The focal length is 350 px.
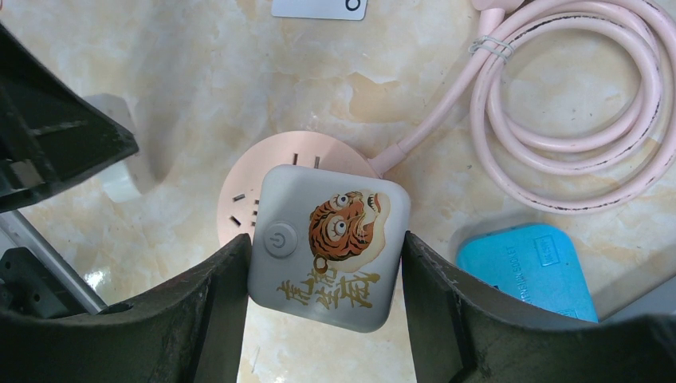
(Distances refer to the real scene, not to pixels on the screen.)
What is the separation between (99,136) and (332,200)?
135 millimetres

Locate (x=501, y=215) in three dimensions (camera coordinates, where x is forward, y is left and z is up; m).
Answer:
(0.190, -0.090, -0.012)

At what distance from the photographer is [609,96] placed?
17.5 centimetres

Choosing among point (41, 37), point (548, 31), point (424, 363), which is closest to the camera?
point (424, 363)

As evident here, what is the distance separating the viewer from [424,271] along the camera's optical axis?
109mm

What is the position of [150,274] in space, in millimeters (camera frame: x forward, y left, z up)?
(255, 140, -60)

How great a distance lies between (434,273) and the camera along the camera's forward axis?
0.327 ft

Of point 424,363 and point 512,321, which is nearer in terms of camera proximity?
point 512,321

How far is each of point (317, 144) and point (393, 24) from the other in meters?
0.088

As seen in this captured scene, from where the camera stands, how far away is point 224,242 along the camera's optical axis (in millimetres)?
206

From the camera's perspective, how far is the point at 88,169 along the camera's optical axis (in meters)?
0.161

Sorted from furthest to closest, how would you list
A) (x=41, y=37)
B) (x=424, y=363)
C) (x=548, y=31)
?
(x=41, y=37) > (x=548, y=31) > (x=424, y=363)

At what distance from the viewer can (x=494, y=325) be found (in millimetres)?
63

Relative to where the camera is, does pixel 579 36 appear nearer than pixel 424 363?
No

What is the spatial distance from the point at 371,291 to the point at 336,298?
0.042ft

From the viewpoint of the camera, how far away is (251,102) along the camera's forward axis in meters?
0.230

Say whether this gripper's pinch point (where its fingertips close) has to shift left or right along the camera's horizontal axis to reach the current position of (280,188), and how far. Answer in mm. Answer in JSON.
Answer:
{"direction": "left", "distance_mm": 18}

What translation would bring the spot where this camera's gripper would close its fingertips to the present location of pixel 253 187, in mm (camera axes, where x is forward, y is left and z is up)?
(49, 44, 24)

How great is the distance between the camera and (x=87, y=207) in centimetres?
27.1

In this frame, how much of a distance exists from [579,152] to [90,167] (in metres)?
0.248

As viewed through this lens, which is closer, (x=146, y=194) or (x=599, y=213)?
(x=599, y=213)

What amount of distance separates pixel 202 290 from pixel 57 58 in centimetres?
30.1

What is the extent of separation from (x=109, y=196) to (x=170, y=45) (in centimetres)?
12.4

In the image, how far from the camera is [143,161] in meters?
0.251

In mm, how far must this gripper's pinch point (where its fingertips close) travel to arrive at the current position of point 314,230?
25

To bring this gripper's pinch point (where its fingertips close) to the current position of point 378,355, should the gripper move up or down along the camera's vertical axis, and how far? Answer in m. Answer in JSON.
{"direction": "down", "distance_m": 0.078}

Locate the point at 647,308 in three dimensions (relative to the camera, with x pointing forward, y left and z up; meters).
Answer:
(0.163, -0.148, -0.055)
